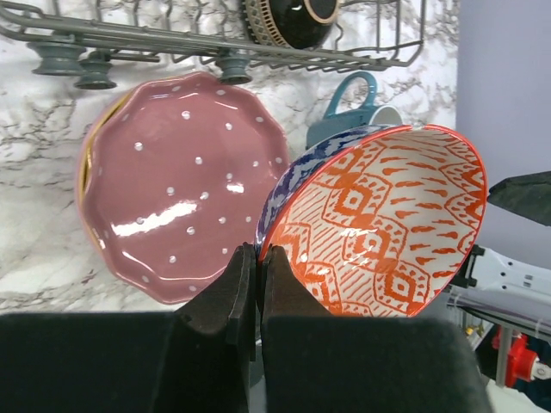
Of the spot at <314, 89> and the spot at <337, 270>, which is a longer way from the camera?
Answer: the spot at <314, 89>
How far off is the spot at <396, 225> from whoever took this picture? I need it in mm. Roughly is fine.
Answer: about 193 millimeters
Distance of the spot at <505, 59> from the lens? I need it in mm. Roughly is fine.
Answer: about 654 millimeters
distance camera the spot at <103, 49>
I need it in mm. Roughly is fine.
Answer: about 247 millimeters
The spot at <111, 225> closer than 190 millimeters to the lens? Yes or no?
Answer: no
Between the spot at <111, 225> and the spot at <314, 89>, how far is it? I need it in mm. Roughly is fine.
Answer: about 306 millimeters
Estimate the camera's range to the spot at <59, 188>. I need it in mm. Roughly is fine.
Answer: about 273 millimeters
